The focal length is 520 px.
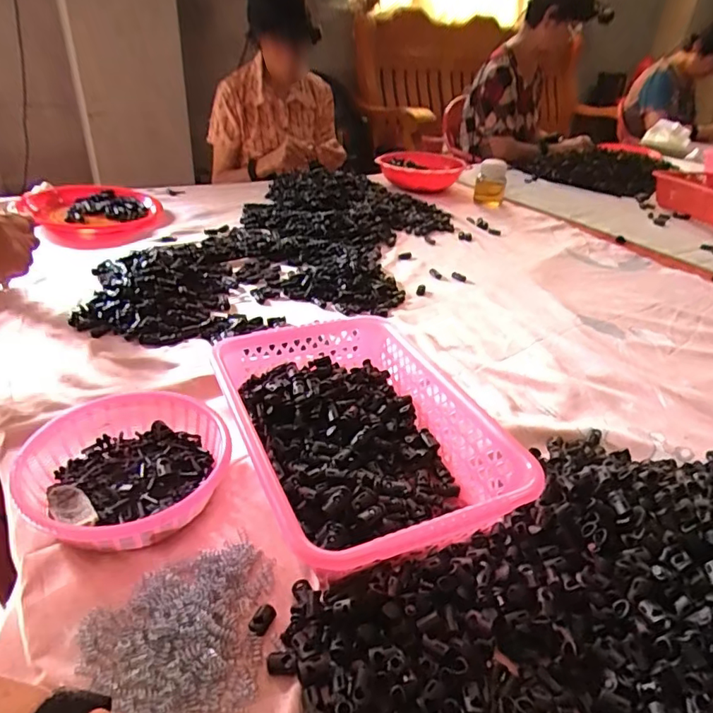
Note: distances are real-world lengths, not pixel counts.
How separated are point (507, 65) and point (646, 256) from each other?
98.6 centimetres

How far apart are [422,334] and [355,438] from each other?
0.941 ft

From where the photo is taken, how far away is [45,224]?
92.3cm

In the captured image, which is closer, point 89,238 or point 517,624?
point 517,624

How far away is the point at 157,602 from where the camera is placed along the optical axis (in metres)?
0.374

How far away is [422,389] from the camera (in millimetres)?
556

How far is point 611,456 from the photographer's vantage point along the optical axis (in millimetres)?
536

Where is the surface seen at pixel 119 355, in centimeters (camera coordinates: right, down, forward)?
(-29.7, -0.1, 64.7)

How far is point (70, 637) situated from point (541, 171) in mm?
1658

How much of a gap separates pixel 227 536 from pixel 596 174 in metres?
1.521

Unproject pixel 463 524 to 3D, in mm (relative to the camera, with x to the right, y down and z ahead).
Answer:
(77, 122, 373)

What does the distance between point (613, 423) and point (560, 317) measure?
0.247 m

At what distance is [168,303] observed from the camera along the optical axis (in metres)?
0.714

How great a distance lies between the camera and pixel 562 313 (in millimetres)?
813

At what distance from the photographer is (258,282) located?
0.843 metres

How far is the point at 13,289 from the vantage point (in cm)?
74.7

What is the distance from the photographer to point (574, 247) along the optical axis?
1070 millimetres

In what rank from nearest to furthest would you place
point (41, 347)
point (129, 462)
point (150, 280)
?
point (129, 462) → point (41, 347) → point (150, 280)

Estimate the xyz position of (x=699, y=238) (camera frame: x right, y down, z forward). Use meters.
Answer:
(0.783, -0.268, 1.175)

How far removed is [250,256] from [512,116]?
129.2 cm

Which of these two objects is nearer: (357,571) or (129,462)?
(357,571)

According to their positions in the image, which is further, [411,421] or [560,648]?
[411,421]

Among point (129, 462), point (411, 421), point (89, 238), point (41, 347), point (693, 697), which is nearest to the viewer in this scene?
point (693, 697)
